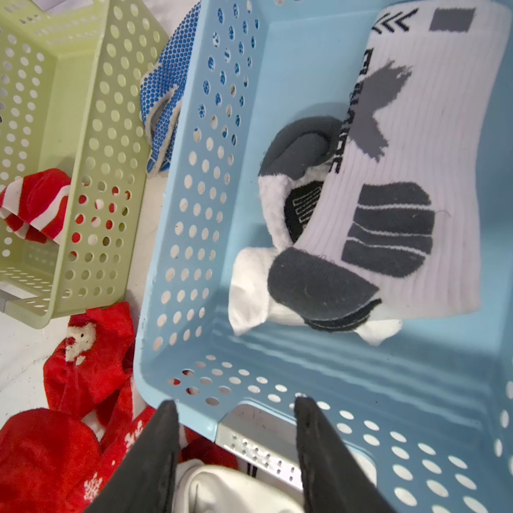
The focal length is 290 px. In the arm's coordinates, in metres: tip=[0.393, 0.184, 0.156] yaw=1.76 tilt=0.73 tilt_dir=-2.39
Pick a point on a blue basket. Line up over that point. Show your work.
Blue basket: pixel (488, 408)
Going straight down, the gripper lands at: (312, 347)
Offset right in the image ~ 0.102 m
Offset up in the image ~ -0.025 m
Image right, in the arm's axes = (cos(yaw), sin(yaw)) = (cos(1.76), sin(1.76)) = (-0.188, 0.982)
Image up, in the arm's axes = (-sin(yaw), cos(yaw)) = (-0.982, -0.188)
Move = offset right * image right + offset up * image up = 0.102 * (-0.188, 0.982) + (-0.025) * (-0.982, -0.188) = (0.005, 0.105) m
New position = tip + move = (0.393, 0.184) + (0.005, 0.105) = (0.398, 0.289) m
Length of the move = sqrt(0.005**2 + 0.105**2) = 0.105 m
Already lined up (within 0.02 m)? 0.105 >= 0.02, so no
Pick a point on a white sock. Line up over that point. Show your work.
White sock: pixel (388, 241)
Going straight down, the gripper lands at: (312, 347)
Offset right in the image ~ 0.052 m
Offset up in the image ~ 0.063 m
Image right, in the arm's axes = (cos(yaw), sin(yaw)) = (cos(1.76), sin(1.76)) = (-0.188, 0.982)
Image up, in the arm's axes = (-sin(yaw), cos(yaw)) = (-0.982, -0.188)
Move = offset right * image right + offset up * image up = 0.052 * (-0.188, 0.982) + 0.063 * (-0.982, -0.188) = (-0.072, 0.039) m
New position = tip + move = (0.393, 0.184) + (-0.072, 0.039) = (0.321, 0.223) m
Length of the move = sqrt((-0.072)**2 + 0.039**2) = 0.082 m
Already lined up (within 0.02 m)? 0.082 >= 0.02, so no
